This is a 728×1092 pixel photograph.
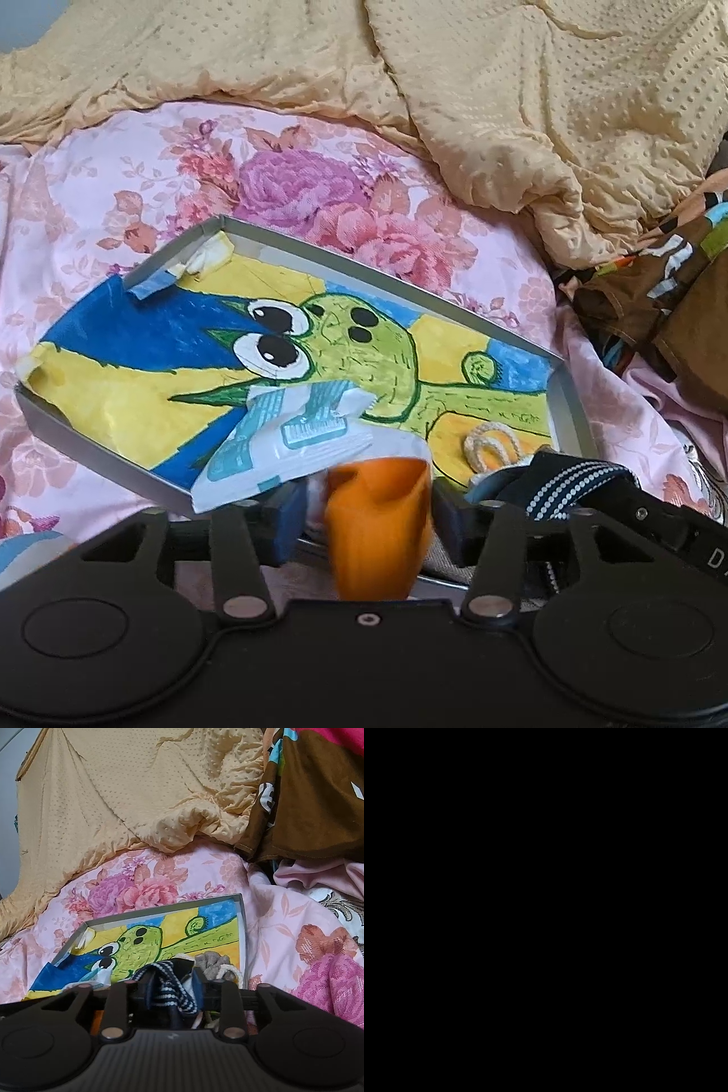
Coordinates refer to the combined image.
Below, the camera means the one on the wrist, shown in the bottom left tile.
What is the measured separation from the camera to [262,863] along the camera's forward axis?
38.5 centimetres

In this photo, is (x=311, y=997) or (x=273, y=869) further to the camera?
(x=273, y=869)

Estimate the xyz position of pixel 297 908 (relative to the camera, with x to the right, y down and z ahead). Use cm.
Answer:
(13.2, -0.3, 21.2)

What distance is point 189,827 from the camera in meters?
0.419

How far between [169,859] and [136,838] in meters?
0.127

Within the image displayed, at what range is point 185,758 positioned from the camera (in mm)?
571

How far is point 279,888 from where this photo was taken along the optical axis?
0.807 feet

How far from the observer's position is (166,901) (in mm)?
423

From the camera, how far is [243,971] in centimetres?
23.2

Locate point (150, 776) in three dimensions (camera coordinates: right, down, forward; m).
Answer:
(-0.103, -0.470, 0.612)

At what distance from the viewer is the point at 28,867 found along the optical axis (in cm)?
78.4

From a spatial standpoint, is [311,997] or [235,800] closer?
[311,997]

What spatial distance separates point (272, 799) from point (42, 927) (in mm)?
637

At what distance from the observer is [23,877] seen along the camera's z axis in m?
0.780

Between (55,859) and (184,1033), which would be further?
(55,859)

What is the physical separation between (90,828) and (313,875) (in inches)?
24.84

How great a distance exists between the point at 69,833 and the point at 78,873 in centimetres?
19.0
